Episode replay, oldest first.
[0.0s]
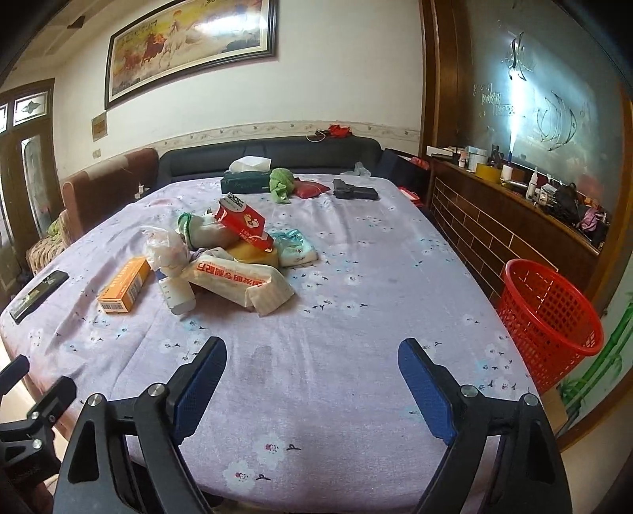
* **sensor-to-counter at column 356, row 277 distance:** 31.5 centimetres
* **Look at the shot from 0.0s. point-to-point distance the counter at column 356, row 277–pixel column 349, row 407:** 18.1 centimetres
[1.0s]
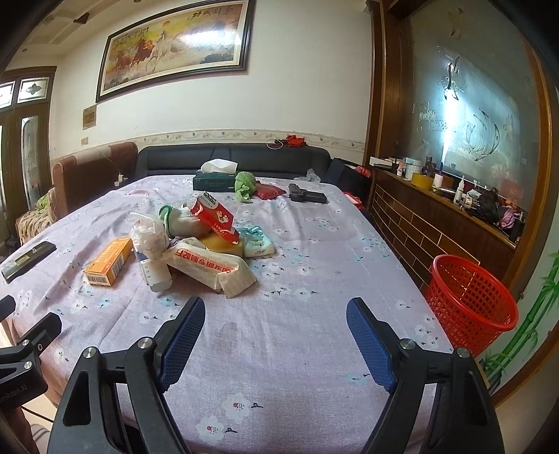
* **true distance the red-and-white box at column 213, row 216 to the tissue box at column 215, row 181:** 40.7 centimetres
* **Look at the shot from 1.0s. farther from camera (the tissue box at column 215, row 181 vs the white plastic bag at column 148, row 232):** the tissue box
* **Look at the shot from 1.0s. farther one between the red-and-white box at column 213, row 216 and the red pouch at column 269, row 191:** the red pouch
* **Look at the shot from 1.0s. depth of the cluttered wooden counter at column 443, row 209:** 60.3 centimetres
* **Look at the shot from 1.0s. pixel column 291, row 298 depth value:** 27.2 centimetres
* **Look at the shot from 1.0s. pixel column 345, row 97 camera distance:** 154.8 centimetres
